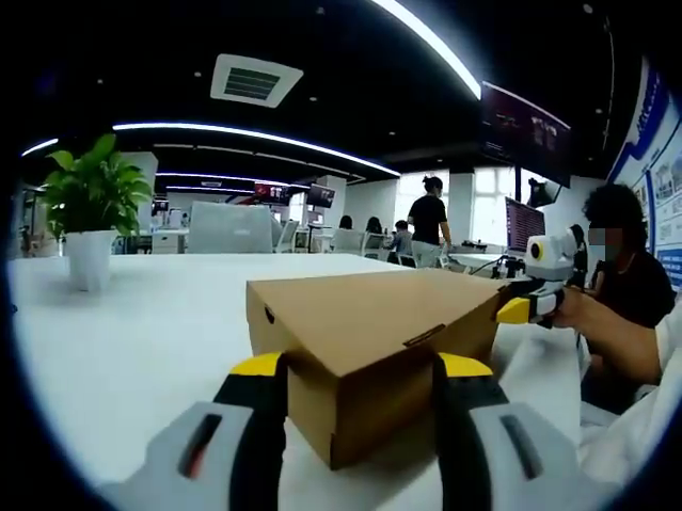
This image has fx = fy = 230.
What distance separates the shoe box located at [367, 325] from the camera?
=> Around 12.7 centimetres
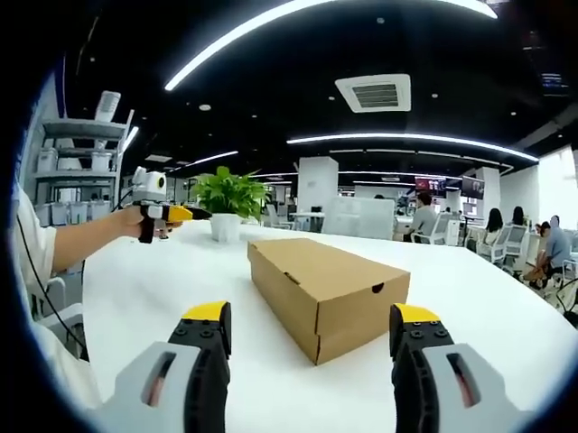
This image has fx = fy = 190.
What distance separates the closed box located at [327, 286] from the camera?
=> Around 19.5 centimetres
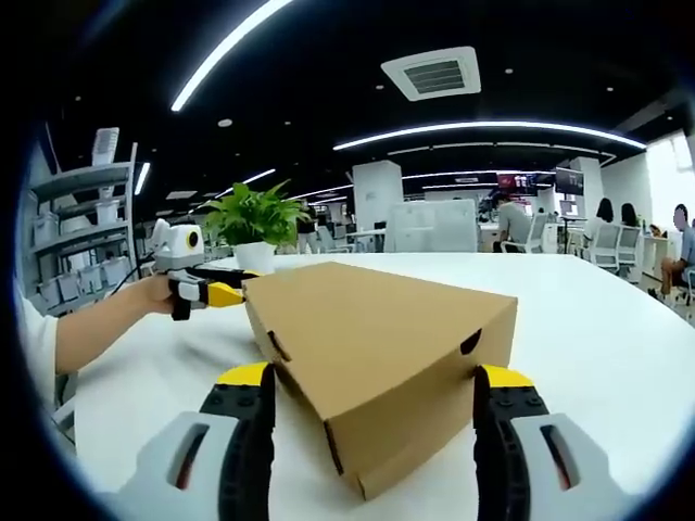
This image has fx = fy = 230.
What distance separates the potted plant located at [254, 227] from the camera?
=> Around 63.2 centimetres
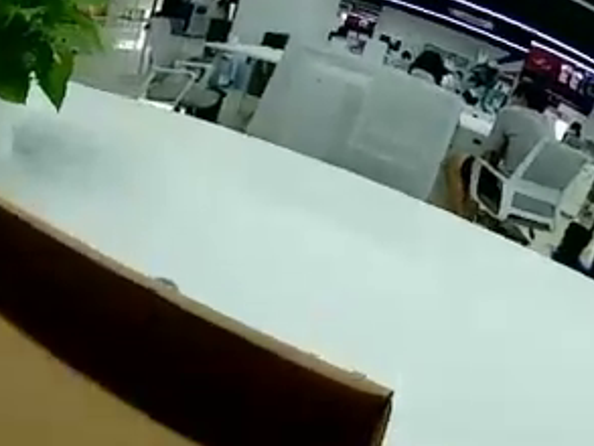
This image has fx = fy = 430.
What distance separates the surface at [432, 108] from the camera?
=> Around 90.7 centimetres
